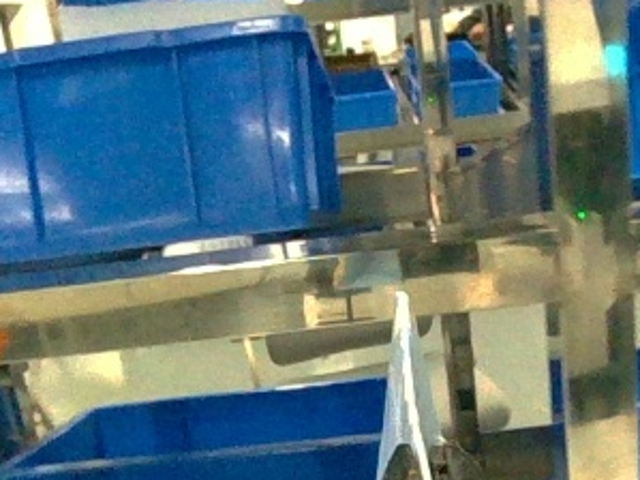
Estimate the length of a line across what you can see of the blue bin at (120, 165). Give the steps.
Real span: about 17.0 cm
Edge pixels: (106, 36), (130, 247)
Span in pixels = sqrt((130 - 106)^2 + (247 - 36)^2) = 212 px
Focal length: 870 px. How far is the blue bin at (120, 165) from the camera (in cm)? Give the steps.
Depth = focal length * real span / span in pixels = 870 * 17.0 / 212 = 69.8 cm
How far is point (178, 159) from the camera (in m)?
0.71
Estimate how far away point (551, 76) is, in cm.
39.2
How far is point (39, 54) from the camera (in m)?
0.69
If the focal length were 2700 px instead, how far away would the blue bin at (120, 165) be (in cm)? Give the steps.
Depth = focal length * real span / span in pixels = 2700 * 17.0 / 212 = 216.5 cm
